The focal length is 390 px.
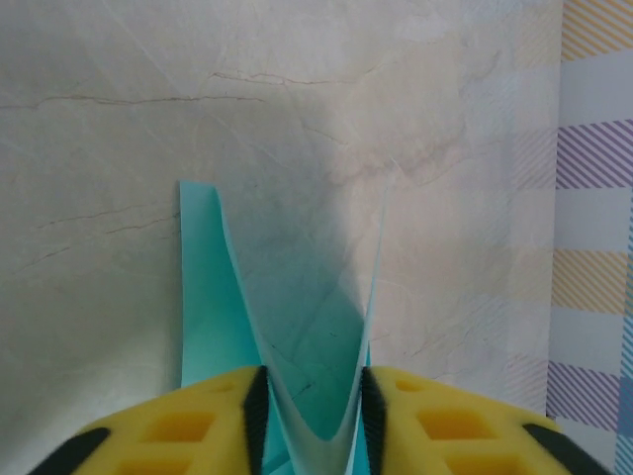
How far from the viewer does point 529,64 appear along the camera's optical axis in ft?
1.226

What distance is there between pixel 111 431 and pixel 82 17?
3.51 inches

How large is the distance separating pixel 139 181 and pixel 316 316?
8.6cm

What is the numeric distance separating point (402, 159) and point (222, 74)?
0.112 meters

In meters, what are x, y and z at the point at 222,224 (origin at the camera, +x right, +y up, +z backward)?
(-0.028, 0.005, -0.121)

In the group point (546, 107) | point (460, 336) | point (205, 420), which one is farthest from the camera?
point (546, 107)

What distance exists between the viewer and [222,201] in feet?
0.394

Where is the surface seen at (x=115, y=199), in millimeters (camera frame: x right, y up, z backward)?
(-49, 10, -97)

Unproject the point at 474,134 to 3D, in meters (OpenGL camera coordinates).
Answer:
(0.116, 0.074, -0.274)

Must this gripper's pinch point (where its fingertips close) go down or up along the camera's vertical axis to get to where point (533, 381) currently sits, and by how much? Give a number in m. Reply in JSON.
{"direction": "down", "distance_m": 0.137}

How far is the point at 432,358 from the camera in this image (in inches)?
9.61

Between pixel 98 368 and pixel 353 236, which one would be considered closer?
pixel 98 368

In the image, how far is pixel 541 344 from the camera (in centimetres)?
48.8

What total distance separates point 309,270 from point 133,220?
71 mm

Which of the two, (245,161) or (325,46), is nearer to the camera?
(245,161)

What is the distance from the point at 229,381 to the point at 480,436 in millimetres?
48

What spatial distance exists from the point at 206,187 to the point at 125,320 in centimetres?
4.3

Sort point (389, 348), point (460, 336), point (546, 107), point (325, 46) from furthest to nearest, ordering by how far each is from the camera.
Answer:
point (546, 107)
point (460, 336)
point (389, 348)
point (325, 46)

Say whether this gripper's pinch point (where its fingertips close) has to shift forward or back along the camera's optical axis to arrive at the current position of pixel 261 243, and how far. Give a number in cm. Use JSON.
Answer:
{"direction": "forward", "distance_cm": 4.1}

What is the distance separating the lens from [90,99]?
0.299 feet

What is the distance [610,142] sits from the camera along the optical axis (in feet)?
1.695

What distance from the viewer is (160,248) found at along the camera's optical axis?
106mm

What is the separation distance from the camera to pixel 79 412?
9.3 centimetres

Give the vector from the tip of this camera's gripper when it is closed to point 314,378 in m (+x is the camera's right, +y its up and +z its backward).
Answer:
(0.000, -0.022, -0.066)

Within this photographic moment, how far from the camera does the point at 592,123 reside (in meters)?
0.527

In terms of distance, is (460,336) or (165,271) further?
(460,336)

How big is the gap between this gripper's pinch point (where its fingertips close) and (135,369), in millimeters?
49
